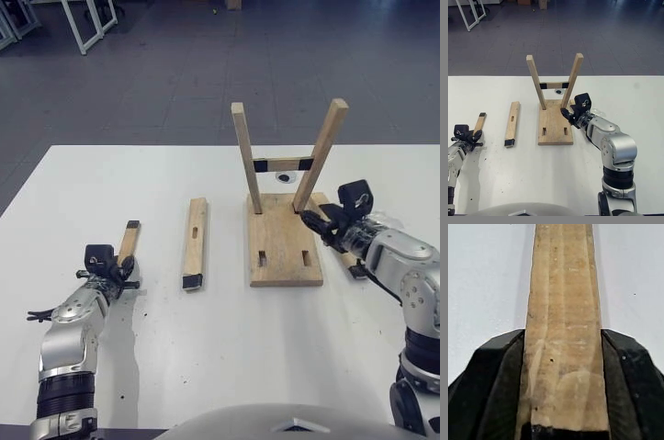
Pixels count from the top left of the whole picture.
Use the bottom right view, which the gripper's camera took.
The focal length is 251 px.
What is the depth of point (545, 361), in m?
0.091
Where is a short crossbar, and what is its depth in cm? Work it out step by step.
Pixel: (564, 304)
Opposite edges: (526, 327), (600, 327)
Size in pixels = 600 - 526 = 74 px
Real size ≈ 2.9 cm
Depth = focal length · real size / size in pixels = 251 · 2.9 / 74 = 9.8 cm
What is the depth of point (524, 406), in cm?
8.2
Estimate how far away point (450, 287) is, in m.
0.116
